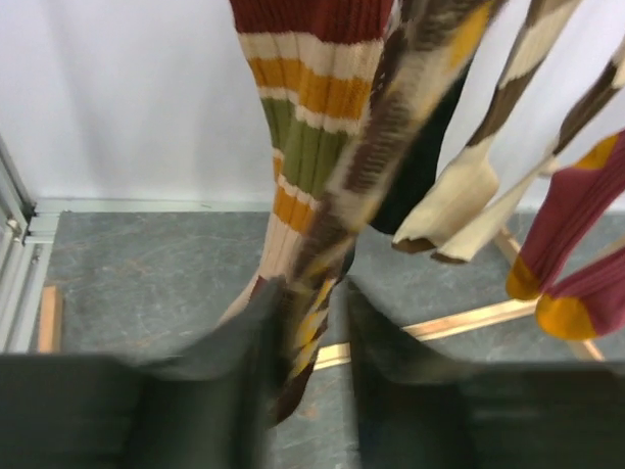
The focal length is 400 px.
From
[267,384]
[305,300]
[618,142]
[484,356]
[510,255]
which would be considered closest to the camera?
[267,384]

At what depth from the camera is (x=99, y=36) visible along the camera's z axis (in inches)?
14.60

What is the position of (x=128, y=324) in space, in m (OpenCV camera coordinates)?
(-0.191, 0.093, 0.414)

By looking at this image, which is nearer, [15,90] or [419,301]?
[15,90]

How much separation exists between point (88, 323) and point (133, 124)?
8.61 inches

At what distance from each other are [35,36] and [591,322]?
57.1 cm

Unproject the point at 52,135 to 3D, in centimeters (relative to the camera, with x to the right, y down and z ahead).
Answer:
(-28.6, -10.9, 43.7)

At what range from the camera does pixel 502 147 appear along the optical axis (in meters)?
0.577

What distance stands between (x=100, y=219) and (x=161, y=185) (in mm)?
83

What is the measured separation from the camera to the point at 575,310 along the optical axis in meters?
0.372

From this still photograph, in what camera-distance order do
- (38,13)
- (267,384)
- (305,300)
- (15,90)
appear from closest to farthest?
(267,384) → (305,300) → (38,13) → (15,90)

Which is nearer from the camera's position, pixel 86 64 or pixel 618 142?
pixel 618 142

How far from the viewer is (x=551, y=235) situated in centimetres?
34.6

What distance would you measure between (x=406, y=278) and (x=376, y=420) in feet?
1.584

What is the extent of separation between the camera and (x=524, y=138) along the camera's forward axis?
0.570 m

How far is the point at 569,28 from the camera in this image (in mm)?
447

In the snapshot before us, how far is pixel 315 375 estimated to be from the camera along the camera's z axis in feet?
1.378

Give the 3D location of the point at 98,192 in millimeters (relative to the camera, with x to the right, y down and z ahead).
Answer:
(-272, -53, 506)

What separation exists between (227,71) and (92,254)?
0.839 ft

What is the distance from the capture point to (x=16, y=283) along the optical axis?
0.430 metres

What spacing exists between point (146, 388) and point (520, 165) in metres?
0.676

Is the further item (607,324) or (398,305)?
(398,305)

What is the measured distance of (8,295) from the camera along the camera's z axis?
42.1 centimetres
